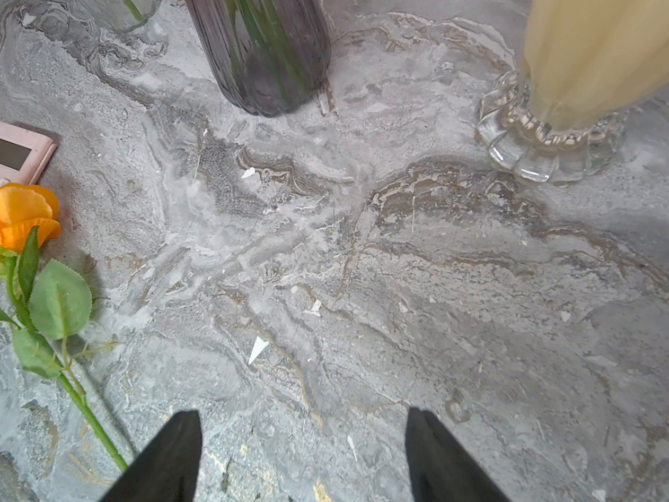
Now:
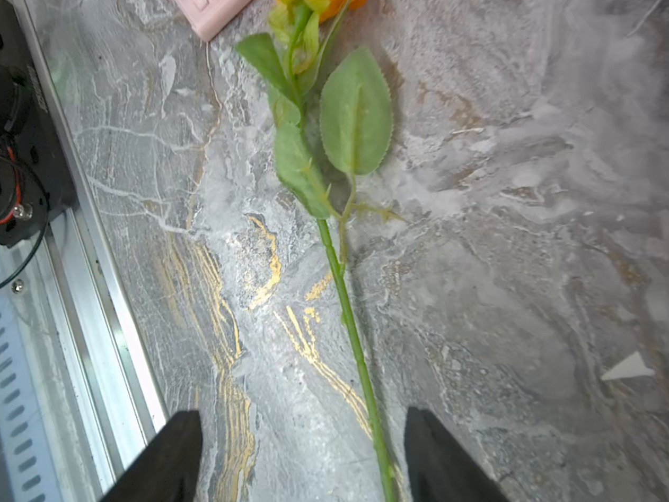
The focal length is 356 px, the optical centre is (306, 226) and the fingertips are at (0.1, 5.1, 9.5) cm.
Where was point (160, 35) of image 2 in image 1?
out of view
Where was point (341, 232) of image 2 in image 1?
[88, 375]
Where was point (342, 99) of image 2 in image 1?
[47, 296]
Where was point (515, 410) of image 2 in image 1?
[218, 417]
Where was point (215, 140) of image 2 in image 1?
out of view
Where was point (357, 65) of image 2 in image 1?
[51, 271]
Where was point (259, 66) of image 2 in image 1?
out of view
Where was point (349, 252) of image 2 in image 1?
[97, 385]
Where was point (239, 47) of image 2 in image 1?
out of view
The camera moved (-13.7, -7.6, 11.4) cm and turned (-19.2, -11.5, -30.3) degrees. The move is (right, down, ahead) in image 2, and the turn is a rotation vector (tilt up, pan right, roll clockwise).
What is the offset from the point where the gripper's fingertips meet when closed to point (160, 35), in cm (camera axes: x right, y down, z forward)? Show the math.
Same point in image 1: out of view, so can't triangulate
Depth by eye ≈ 25.6 cm
Right of the camera ≈ -10.5 cm
Down from the camera ≈ -12.7 cm
Offset = (right, down, depth) - fingertips = (-10.5, -12.7, 25.6) - (0.1, 5.1, 9.5) = (-10.6, -17.8, 16.1) cm
Would closing now pinch that exact spot? no
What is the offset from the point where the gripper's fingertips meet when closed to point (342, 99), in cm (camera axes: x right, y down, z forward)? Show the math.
Same point in image 1: (47, 296)
Lens distortion: small
With the camera's turn undone = (47, 296) rotated by (19.2, 11.5, 30.3) degrees = (162, 66)
Shift in x = 162 - 342 = -180 px
Pixels from centre = 162 - 306 = -144 px
Depth = (focal length · move right - pixels from centre · move ahead) / shift = (356 · (-13.7) - (-144) · 11.4) / (-180) = (-4877.2 - (-1641.6)) / (-180) = -3235.6 / (-180) = 18.0 cm
Right of the camera ≈ 1.9 cm
Down from the camera ≈ -6.0 cm
Offset = (right, down, depth) - fingertips = (1.9, -6.0, 18.0) - (0.1, 5.1, 9.5) = (1.8, -11.1, 8.5) cm
Would closing now pinch that exact spot? no
